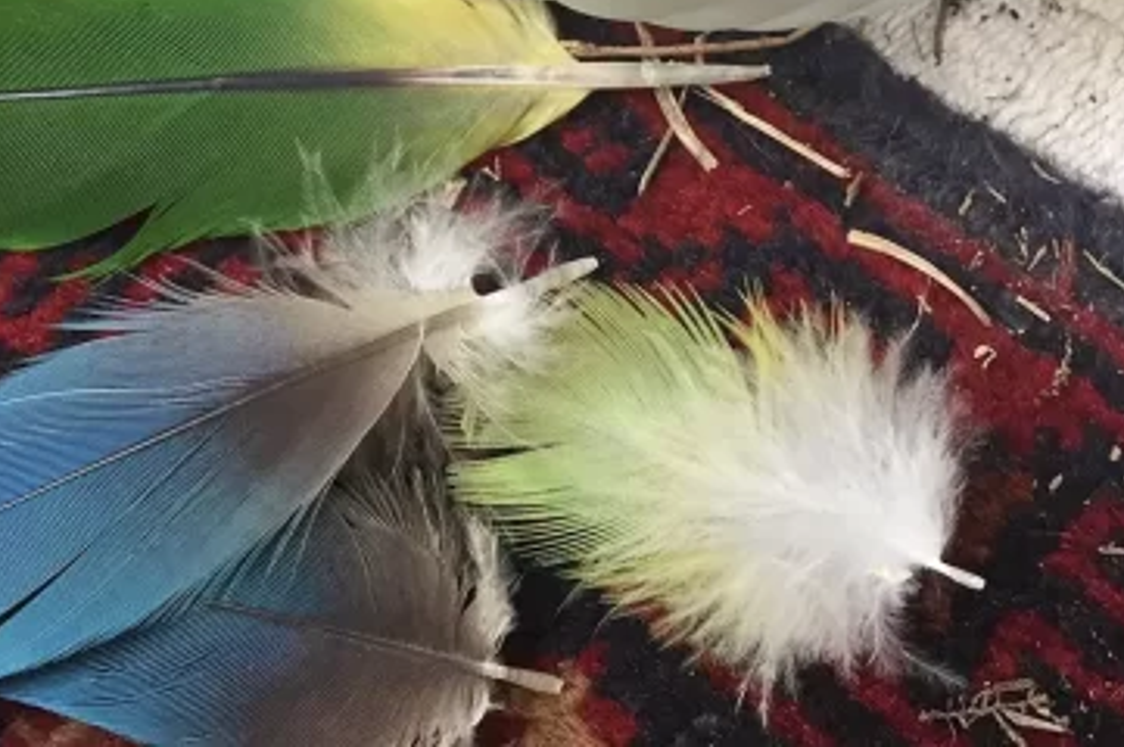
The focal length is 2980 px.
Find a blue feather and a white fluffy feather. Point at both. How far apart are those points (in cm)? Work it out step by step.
Blue feather: at (38, 512), depth ≈ 31.0 cm
White fluffy feather: at (727, 474), depth ≈ 30.7 cm
Gap in the image plane ≈ 7.1 cm
Depth gap = 31.0 - 30.7 = 0.3 cm
Distance = √(gap in the image plane² + depth gap²) = √(7.1² + 0.3²) = 7.1 cm
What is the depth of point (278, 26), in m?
0.331
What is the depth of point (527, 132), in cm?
33.2
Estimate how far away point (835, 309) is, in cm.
32.6
